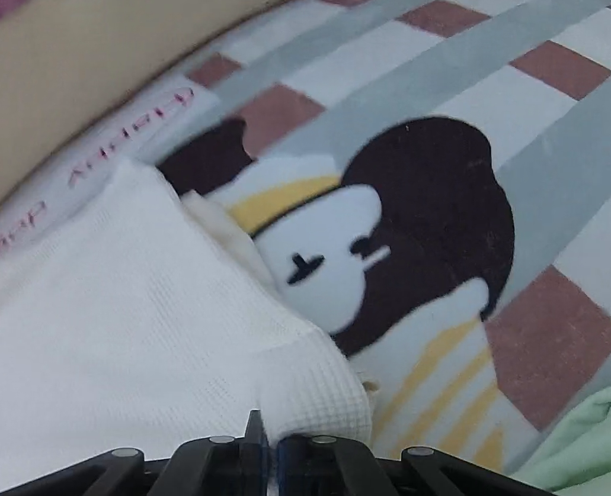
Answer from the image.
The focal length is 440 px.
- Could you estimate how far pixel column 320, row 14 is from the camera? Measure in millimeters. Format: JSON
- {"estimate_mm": 441}
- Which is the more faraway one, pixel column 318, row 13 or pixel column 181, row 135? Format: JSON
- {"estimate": "pixel column 318, row 13"}
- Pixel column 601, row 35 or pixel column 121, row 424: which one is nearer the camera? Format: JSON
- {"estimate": "pixel column 121, row 424"}
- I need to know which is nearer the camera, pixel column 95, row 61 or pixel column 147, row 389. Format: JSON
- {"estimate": "pixel column 147, row 389"}
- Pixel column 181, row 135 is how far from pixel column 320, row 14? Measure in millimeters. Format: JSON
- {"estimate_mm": 215}
